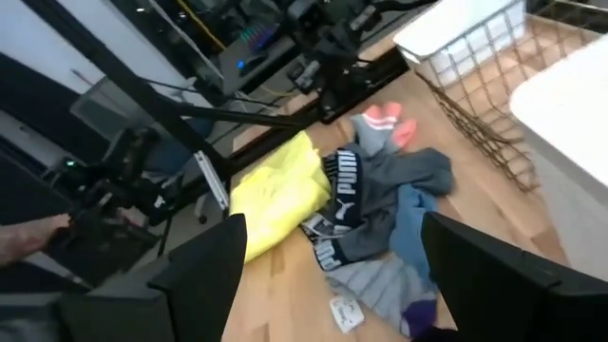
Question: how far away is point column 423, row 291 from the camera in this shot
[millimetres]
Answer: 354 mm

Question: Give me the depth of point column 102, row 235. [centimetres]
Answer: 67.2 cm

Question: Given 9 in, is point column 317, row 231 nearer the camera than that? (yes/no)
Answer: no

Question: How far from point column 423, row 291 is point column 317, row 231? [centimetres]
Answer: 19.2 cm

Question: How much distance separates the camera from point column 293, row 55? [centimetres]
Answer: 107.0 cm

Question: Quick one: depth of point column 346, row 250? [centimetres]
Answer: 43.0 cm

